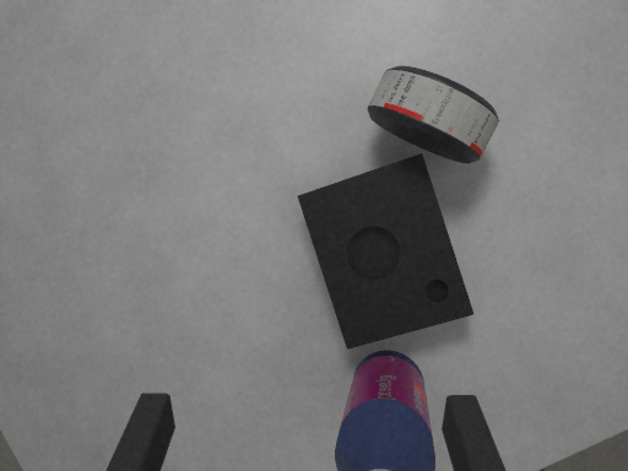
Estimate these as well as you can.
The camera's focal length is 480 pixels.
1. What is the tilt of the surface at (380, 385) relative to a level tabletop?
90 deg.
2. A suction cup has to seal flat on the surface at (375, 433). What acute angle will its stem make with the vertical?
64 deg.
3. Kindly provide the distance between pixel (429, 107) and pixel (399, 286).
5.1 inches.
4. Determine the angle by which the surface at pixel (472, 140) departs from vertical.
43 deg.
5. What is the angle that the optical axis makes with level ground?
80 deg.
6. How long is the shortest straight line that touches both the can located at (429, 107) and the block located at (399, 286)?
0.3 inches.
